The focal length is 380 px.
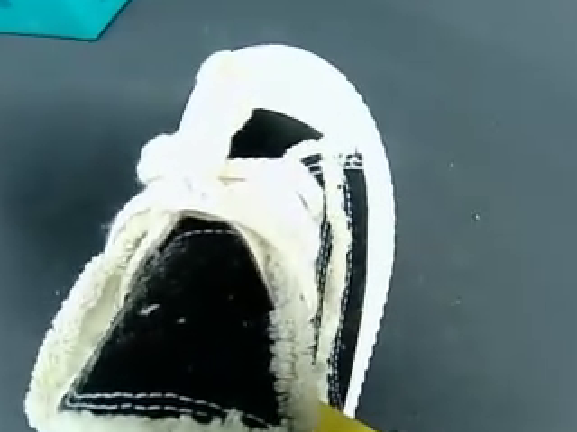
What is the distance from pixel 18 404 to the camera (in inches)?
7.74

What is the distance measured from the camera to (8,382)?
201mm

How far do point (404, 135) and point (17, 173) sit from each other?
29.0cm

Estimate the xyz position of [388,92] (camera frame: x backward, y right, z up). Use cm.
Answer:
(-24.3, 6.8, 8.5)

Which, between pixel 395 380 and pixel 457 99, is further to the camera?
pixel 457 99

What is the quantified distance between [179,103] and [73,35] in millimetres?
145

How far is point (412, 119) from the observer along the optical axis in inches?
9.30

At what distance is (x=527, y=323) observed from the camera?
19.7cm

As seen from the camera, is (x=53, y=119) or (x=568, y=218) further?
(x=53, y=119)

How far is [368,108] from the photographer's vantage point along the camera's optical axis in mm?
240

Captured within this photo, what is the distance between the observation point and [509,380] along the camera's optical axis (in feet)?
0.618

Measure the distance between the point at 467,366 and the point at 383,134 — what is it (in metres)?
0.153

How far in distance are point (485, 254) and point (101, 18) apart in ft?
1.131

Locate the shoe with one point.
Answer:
(224, 261)

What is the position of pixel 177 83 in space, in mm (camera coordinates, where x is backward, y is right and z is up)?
(-254, -79, 97)

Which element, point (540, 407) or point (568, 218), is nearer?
point (540, 407)

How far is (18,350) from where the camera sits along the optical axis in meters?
0.208

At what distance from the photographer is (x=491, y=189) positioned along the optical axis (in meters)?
0.221
